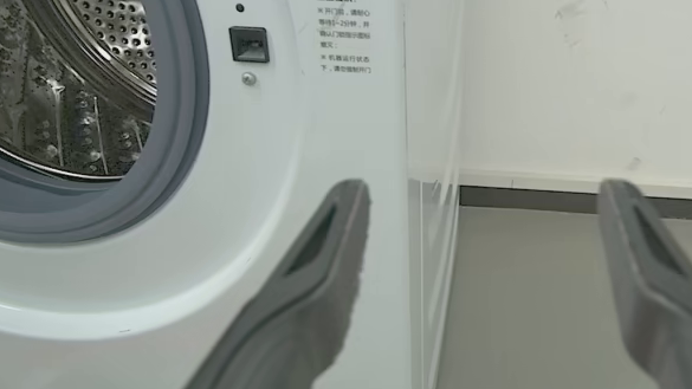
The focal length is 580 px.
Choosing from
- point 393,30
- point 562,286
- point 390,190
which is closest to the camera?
point 393,30

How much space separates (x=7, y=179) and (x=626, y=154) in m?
0.853

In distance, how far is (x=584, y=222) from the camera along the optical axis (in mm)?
990

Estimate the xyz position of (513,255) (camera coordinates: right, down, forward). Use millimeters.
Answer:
(272, 101, 932)

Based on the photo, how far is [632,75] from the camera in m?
0.871

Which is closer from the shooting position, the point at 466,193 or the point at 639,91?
the point at 639,91

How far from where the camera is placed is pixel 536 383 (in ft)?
2.347

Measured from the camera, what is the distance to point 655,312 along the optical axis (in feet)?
0.253

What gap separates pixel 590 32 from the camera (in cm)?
85.8

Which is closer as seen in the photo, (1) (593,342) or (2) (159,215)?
(2) (159,215)

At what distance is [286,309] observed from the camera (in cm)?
8.7

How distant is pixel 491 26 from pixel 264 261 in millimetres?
636

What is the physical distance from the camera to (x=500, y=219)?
1.026 metres

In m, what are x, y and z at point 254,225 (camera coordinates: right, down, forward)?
(-0.063, 0.021, 0.444)

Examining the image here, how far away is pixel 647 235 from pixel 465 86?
90.7 centimetres

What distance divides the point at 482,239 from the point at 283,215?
0.634 meters

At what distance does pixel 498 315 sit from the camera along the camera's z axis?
0.823 metres

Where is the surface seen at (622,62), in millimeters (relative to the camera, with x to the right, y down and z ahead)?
(440, -214, 866)

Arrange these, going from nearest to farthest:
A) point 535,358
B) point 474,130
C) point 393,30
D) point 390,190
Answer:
point 393,30
point 390,190
point 535,358
point 474,130

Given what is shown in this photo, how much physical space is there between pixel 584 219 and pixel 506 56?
33.0 centimetres

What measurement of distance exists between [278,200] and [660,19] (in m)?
0.716

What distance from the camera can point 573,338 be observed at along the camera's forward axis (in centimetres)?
76.7

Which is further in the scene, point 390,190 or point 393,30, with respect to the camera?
point 390,190
